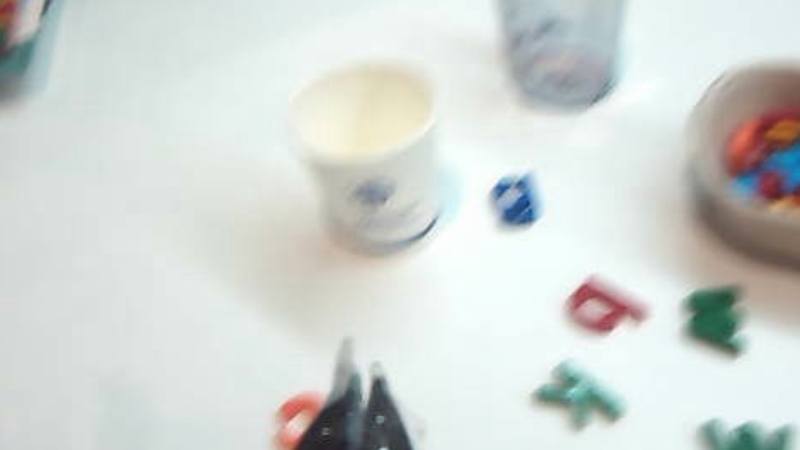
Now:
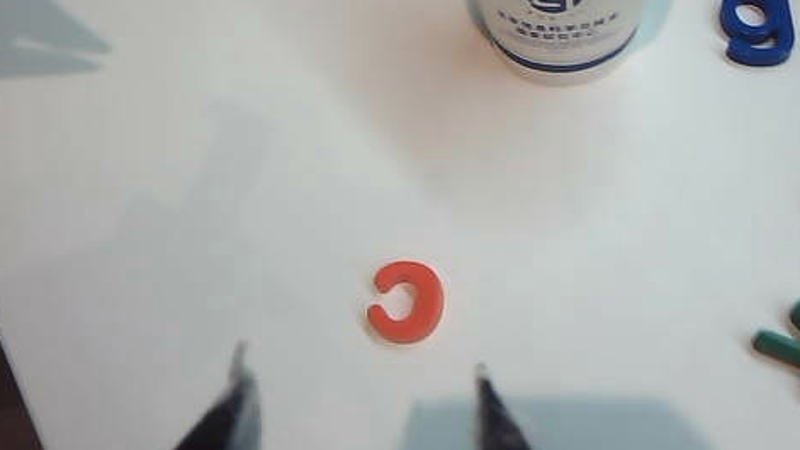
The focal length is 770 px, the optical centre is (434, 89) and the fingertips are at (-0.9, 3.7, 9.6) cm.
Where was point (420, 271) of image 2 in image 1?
[311, 398]
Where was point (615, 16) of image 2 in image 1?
[417, 203]
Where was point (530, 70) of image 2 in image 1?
[372, 252]
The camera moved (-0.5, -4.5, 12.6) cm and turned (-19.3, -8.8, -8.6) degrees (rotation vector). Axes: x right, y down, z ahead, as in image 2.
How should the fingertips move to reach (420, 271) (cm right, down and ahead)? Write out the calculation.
In image 1: (311, 398)
Lens distortion: small
With the camera's turn undone = (311, 398) rotated by (19.3, 8.8, 8.6) degrees = (413, 110)
Parallax in y = 110 − 271 = -161 px
Pixels from centre = 110 − 89 = 21 px
Depth = (focal length × move down − pixels from centre × move ahead) ÷ parallax = (770 × (-4.5) − 21 × 12.6) ÷ (-161) = (-3465 − 264.6) ÷ (-161) = -3729.6 ÷ (-161) = 23.2 cm
Right of the camera = (x − centre x) × depth ÷ focal length = (420 − 434) × 23.2 ÷ 770 = -0.4 cm
Down from the camera = (y − centre y) × depth ÷ focal length = (271 − 89) × 23.2 ÷ 770 = 5.5 cm
Offset = (right, down, depth) − fingertips = (-0.4, 5.5, 23.2) − (-0.9, 3.7, 9.6) = (0.5, 1.8, 13.6) cm
If I closed now, would that point be between the fingertips? no
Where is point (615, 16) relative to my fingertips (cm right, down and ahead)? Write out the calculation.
In image 1: (417, 203)
Lens distortion: small
With the camera's turn undone = (417, 203) rotated by (19.3, 8.8, 8.6) degrees = (540, -53)
Parallax in x = 540 − 615 = -75 px
Pixels from centre = 540 − 434 = 106 px
Depth = (focal length × move right − pixels from centre × move ahead) ÷ parallax = (770 × (-0.5) − 106 × 12.6) ÷ (-75) = (-385 − 1335.6) ÷ (-75) = -1720.6 ÷ (-75) = 22.9 cm
Right of the camera = (x − centre x) × depth ÷ focal length = (615 − 434) × 22.9 ÷ 770 = 5.4 cm
Down from the camera = (y − centre y) × depth ÷ focal length = (16 − 89) × 22.9 ÷ 770 = -2.2 cm
Offset = (right, down, depth) − fingertips = (5.4, -2.2, 22.9) − (-0.9, 3.7, 9.6) = (6.3, -5.9, 13.3) cm
If I closed now, would that point be between the fingertips? no
